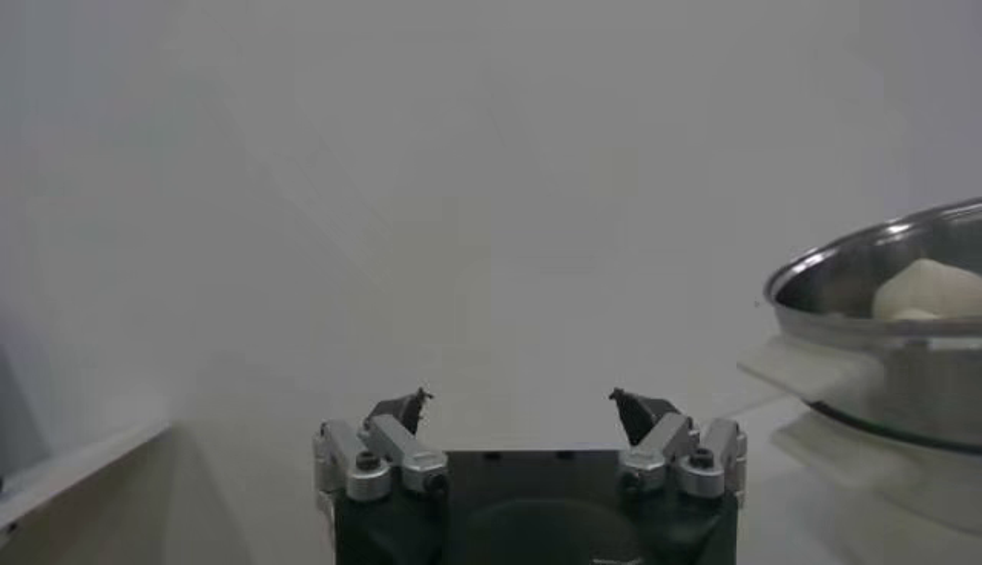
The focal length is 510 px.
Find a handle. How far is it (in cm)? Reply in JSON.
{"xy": [809, 369], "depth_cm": 30.5}
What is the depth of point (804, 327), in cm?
32.4
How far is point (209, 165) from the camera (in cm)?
60.8
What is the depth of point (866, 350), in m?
0.28
